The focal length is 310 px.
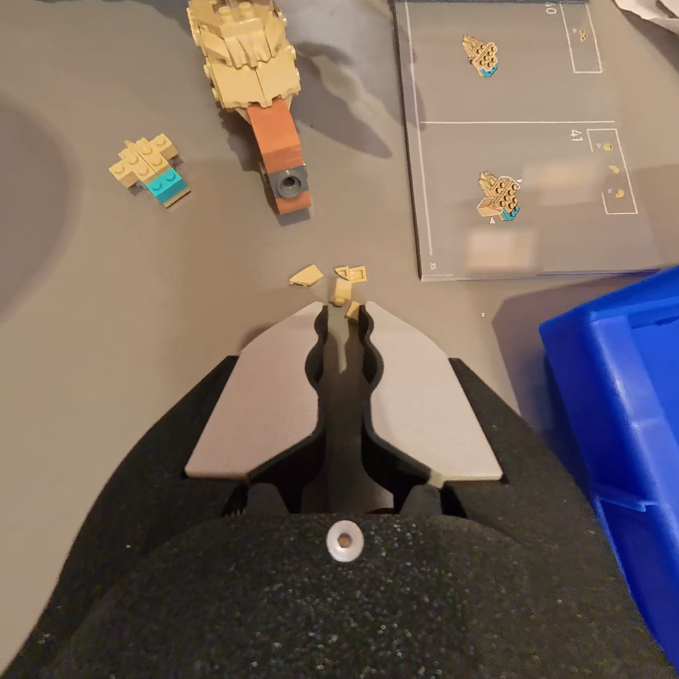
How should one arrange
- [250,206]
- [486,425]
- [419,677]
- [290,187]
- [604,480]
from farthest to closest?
[250,206]
[290,187]
[604,480]
[486,425]
[419,677]

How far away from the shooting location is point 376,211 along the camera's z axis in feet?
0.540

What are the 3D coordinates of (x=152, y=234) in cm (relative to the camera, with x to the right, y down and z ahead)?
(-9.8, -5.5, 16.0)

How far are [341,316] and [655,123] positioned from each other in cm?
22.2

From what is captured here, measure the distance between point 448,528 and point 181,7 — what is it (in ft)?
0.982

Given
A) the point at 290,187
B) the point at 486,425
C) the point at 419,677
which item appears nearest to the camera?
the point at 419,677

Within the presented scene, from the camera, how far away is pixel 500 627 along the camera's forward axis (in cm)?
4.3

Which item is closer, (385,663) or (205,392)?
(385,663)

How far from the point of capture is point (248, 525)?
5.2 centimetres

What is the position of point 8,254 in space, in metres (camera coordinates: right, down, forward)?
(-0.167, -0.043, 0.157)

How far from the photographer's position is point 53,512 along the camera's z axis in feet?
0.448

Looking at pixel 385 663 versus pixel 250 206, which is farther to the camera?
pixel 250 206

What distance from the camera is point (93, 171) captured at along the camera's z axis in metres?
0.166

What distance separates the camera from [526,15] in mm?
185

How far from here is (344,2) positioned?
19.0 cm

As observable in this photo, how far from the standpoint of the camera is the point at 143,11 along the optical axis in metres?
0.186

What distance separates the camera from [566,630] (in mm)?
42

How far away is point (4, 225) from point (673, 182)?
14.39 inches

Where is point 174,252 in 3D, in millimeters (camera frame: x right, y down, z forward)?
(-85, -45, 159)

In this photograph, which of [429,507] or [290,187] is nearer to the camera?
[429,507]

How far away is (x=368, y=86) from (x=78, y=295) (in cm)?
19.7

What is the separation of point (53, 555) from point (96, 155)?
0.639 ft

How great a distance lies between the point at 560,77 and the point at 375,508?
263 mm
